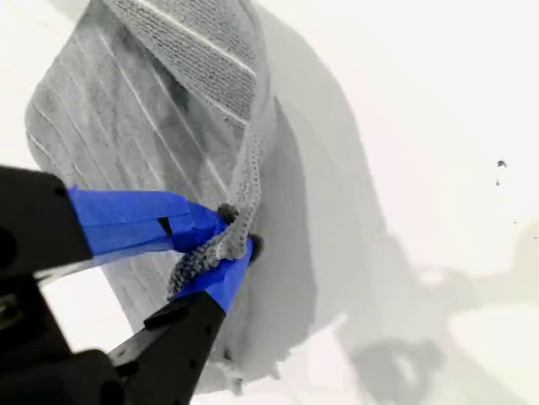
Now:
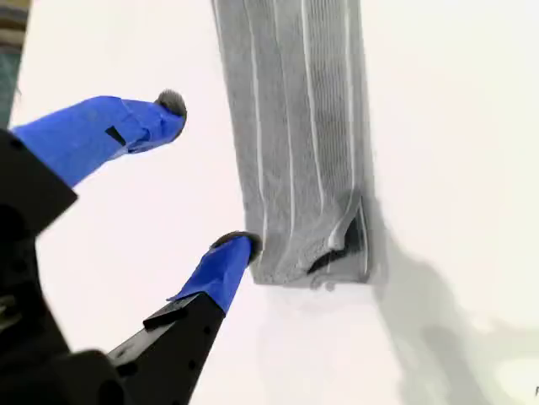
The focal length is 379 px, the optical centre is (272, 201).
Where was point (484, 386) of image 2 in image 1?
out of view
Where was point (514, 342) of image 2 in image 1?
out of view
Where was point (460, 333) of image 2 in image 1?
out of view
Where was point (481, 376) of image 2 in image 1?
out of view
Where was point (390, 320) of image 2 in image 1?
out of view
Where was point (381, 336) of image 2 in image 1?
out of view
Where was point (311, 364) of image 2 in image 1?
out of view
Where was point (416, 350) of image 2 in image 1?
out of view
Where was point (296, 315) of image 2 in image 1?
out of view
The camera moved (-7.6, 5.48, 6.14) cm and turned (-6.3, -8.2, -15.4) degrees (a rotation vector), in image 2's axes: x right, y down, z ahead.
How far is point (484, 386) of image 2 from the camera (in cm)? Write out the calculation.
Match in image 1: out of view, so can't triangulate
Depth by eye ≈ 17.9 cm
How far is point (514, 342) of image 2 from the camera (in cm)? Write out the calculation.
Match in image 1: out of view, so can't triangulate
Depth by eye ≈ 16.8 cm
